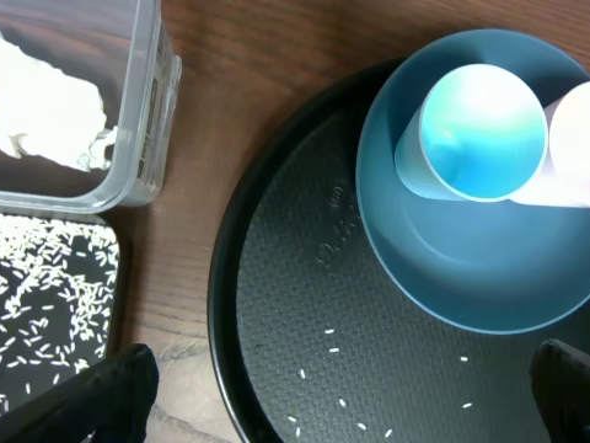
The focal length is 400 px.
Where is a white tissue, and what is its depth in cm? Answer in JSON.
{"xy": [46, 116], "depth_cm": 23.4}
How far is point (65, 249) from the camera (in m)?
0.25
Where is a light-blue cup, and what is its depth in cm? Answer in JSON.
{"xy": [472, 143], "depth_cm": 27.0}
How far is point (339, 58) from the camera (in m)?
0.30
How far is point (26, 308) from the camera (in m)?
0.25
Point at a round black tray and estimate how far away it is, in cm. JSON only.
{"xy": [300, 283], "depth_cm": 28.2}
